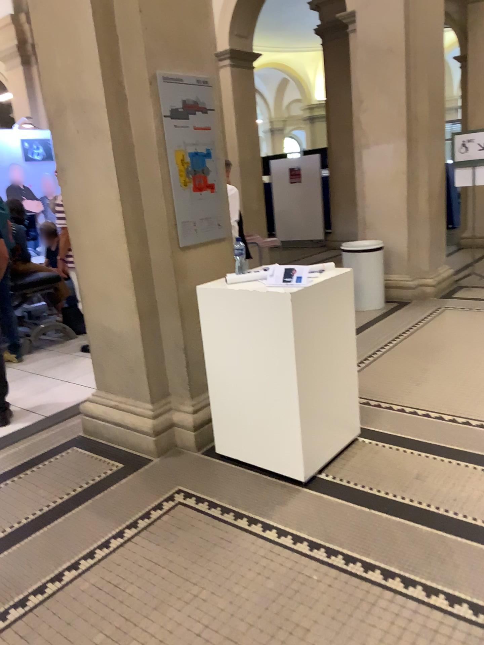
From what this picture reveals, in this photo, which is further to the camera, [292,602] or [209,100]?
[209,100]

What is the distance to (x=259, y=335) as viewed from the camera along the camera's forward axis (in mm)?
2598

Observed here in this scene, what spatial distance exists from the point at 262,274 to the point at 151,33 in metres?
1.38

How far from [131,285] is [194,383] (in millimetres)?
683

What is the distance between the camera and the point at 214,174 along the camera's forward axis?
319 centimetres

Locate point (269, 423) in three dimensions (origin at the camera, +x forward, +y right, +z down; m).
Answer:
(2.71, 0.14, 0.52)

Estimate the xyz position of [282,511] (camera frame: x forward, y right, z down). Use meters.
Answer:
(2.49, 0.18, 0.89)

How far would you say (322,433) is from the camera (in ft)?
9.14

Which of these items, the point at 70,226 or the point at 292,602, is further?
the point at 70,226

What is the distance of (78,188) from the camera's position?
306 centimetres

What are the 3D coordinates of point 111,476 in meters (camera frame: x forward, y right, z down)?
(2.98, -0.73, 0.86)

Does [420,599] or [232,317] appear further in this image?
[232,317]

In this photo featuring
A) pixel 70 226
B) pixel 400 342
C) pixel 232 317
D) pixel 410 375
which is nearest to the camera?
pixel 232 317

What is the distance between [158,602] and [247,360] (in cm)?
115

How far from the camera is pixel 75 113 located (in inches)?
114

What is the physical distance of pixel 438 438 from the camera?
9.91 ft

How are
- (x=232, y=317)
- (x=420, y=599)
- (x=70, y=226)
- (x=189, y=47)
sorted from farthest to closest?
(x=70, y=226) > (x=189, y=47) > (x=232, y=317) > (x=420, y=599)

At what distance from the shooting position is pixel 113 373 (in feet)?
10.9

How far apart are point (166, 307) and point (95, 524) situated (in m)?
1.19

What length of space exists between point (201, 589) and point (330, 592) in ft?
1.60

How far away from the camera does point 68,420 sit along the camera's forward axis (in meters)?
3.75

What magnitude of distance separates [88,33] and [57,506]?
2391 mm

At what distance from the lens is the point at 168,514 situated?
256cm
